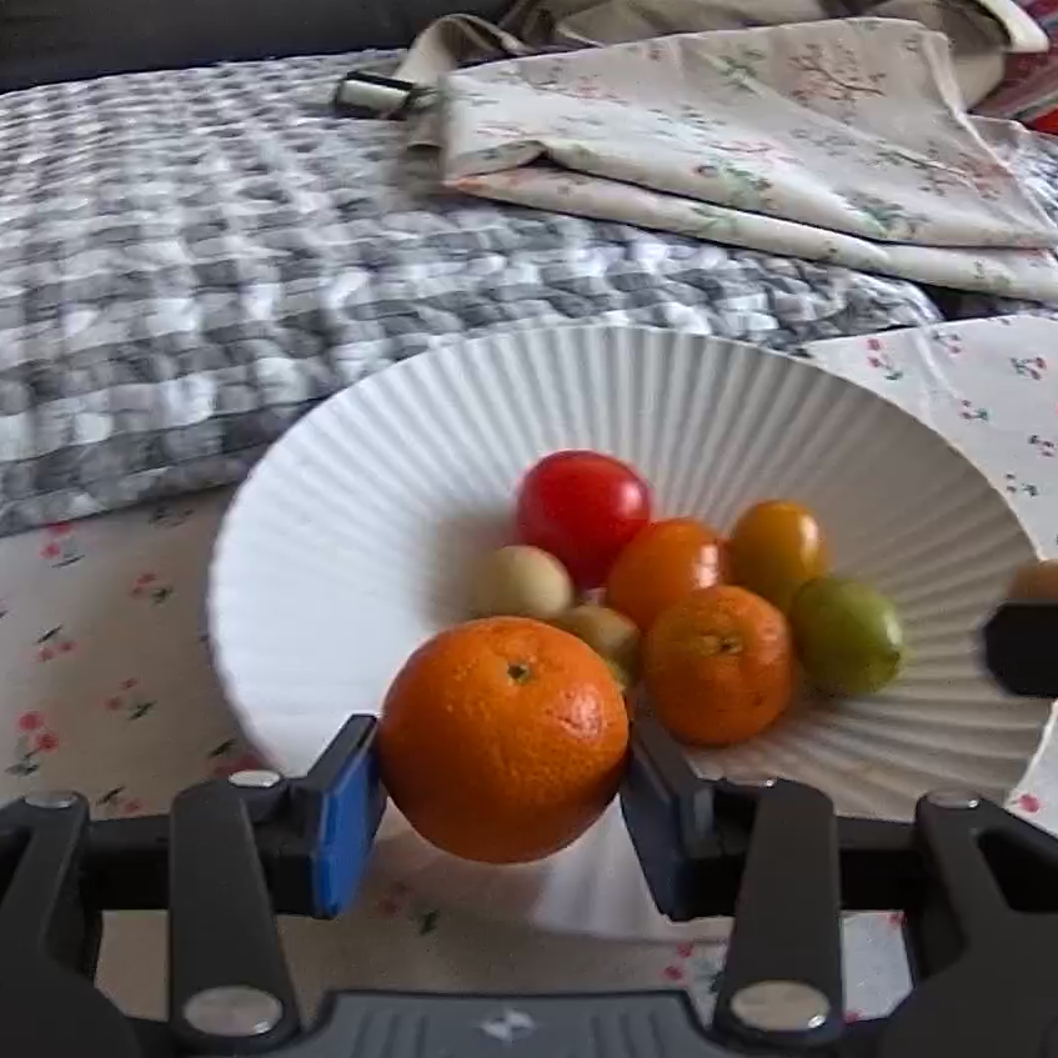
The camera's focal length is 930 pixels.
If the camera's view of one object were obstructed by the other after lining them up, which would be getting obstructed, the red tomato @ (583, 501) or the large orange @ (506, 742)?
the red tomato
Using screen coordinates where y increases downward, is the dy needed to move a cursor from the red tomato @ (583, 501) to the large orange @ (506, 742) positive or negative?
positive
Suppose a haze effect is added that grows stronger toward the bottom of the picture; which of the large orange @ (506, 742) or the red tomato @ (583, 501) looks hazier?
the large orange
